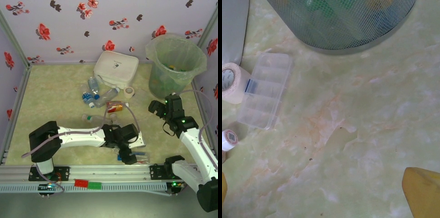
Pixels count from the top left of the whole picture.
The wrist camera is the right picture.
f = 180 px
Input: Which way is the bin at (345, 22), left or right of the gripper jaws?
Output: Right.
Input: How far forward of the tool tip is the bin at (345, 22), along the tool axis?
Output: 16.5 centimeters.
